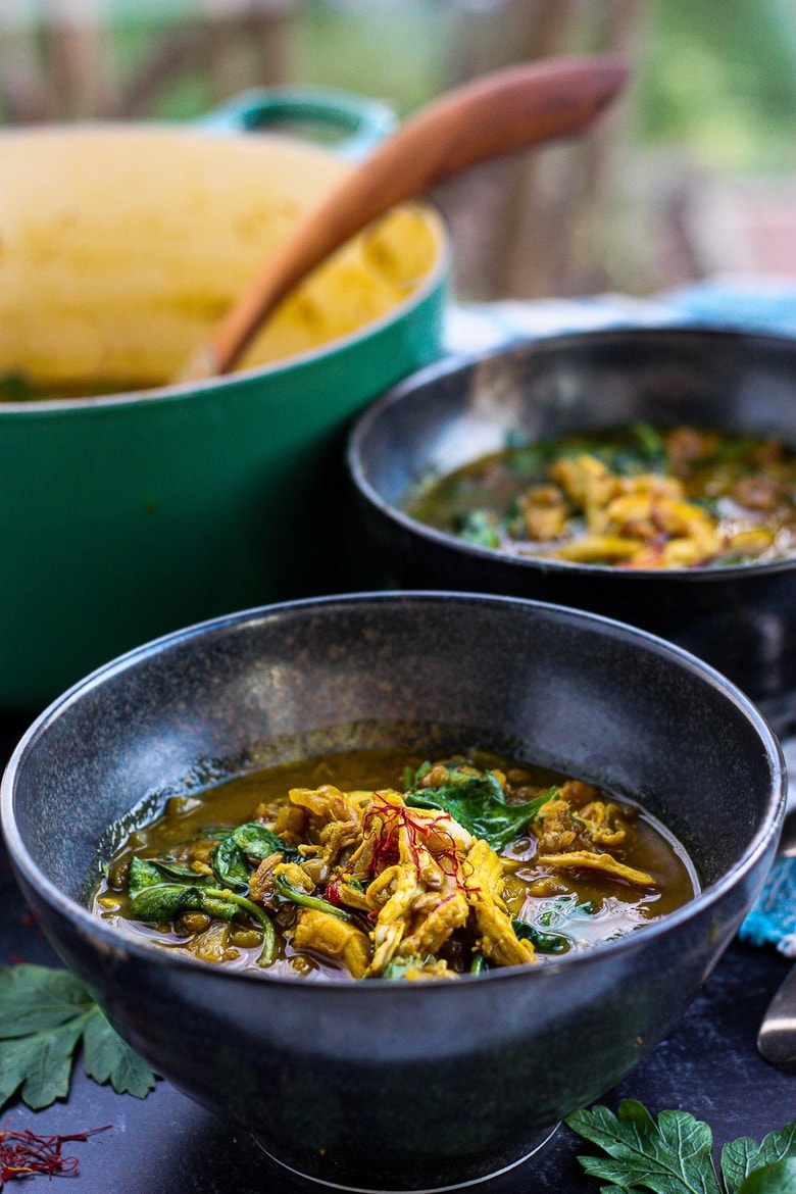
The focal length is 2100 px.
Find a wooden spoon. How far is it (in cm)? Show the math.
Location: (421, 168)
Opposite edges: (185, 372), (611, 57)
Span in the image = √((611 − 185)² + (372 − 57)²) = 530 px
Physical span ≈ 19.8 cm
Depth = focal length × physical span ÷ span in the image = 2100 × 19.8 ÷ 530 = 78.5 cm
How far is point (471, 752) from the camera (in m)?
0.627
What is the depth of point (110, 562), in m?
0.687
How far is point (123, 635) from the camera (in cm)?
69.9
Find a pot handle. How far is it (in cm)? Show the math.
Location: (308, 111)
Opposite edges: (196, 120), (396, 126)
Span in the image = √((396 − 196)² + (126 − 120)²) = 200 px
Physical span ≈ 8.9 cm
Depth = focal length × physical span ÷ span in the image = 2100 × 8.9 ÷ 200 = 93.5 cm
